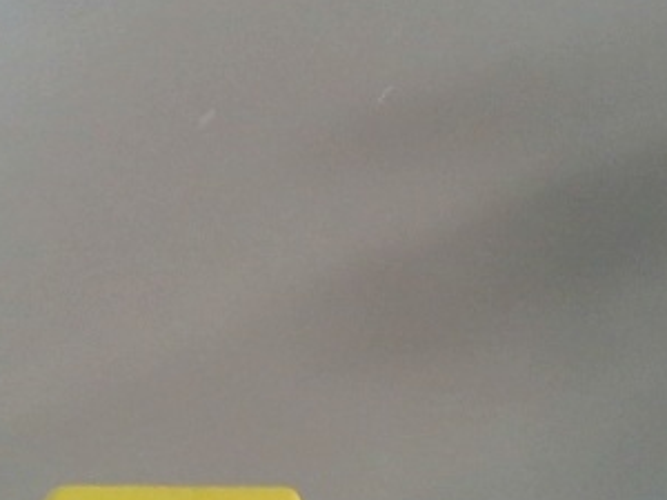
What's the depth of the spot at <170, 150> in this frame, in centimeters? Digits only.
46.9
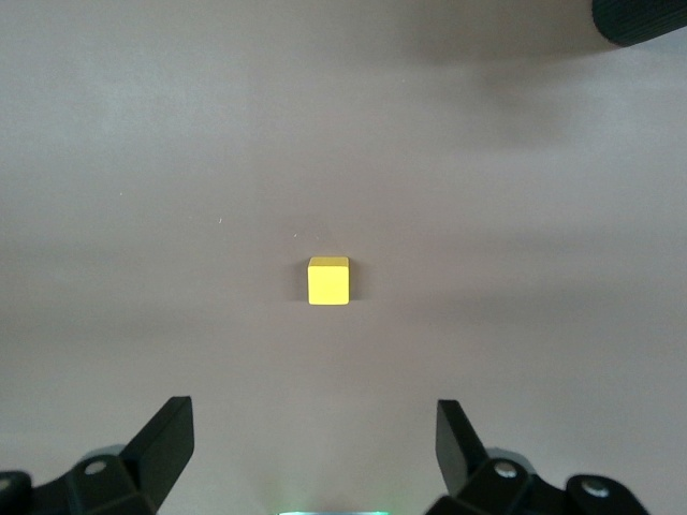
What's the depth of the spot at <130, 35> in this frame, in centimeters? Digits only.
48.4
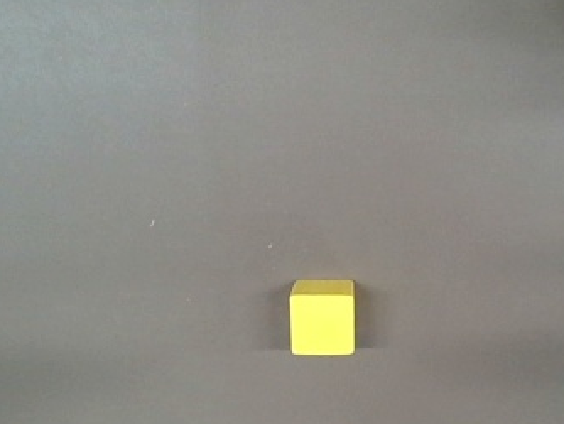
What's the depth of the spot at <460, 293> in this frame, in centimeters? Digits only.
53.8
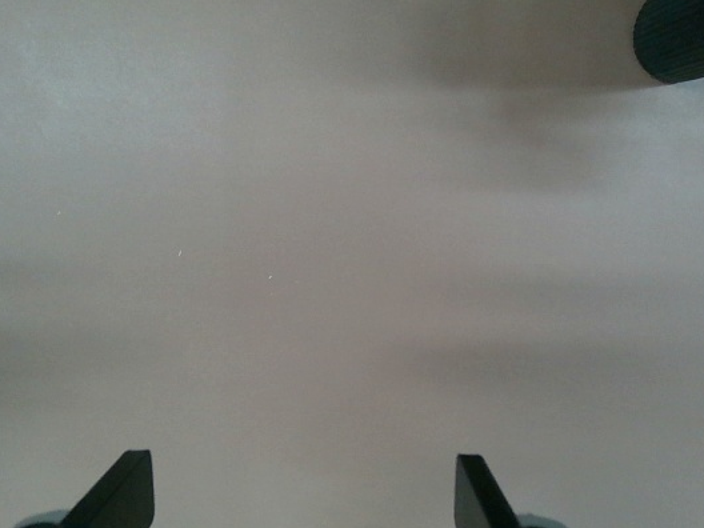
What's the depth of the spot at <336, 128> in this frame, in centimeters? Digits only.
52.8
